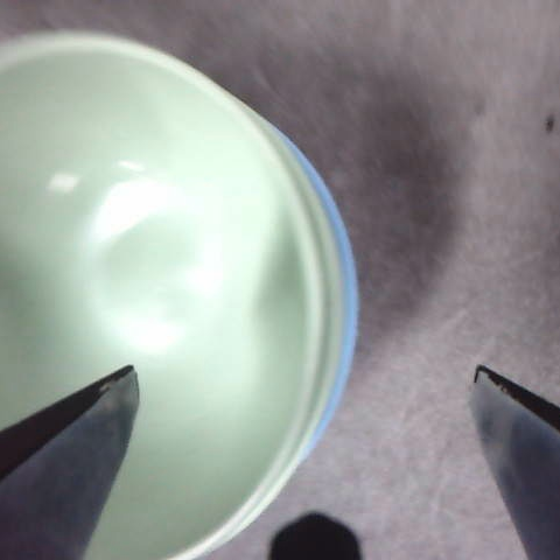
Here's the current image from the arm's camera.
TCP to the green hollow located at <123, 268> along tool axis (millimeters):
87
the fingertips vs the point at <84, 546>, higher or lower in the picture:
higher
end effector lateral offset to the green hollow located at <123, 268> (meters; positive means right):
-0.07
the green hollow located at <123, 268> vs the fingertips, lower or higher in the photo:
higher
